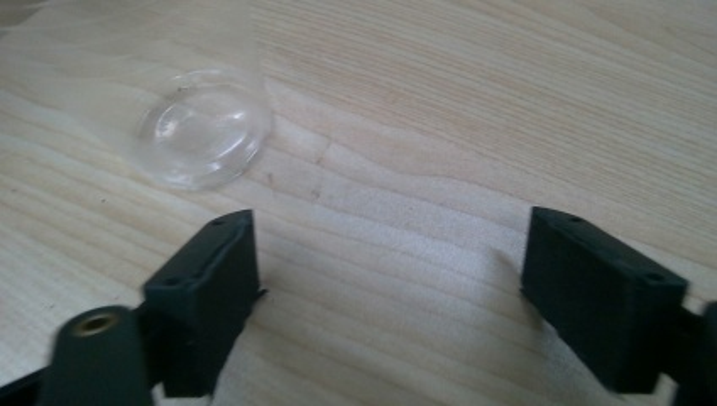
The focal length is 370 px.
In this image, is the surface at (237, 273) over 0.1 metres away from the camera? No.
how far away is the surface at (580, 340) from the surface at (95, 127)
In meters, please. 0.157 metres.
Taking 0.09 metres as the threshold, is the surface at (580, 340) beyond it from the camera? No.
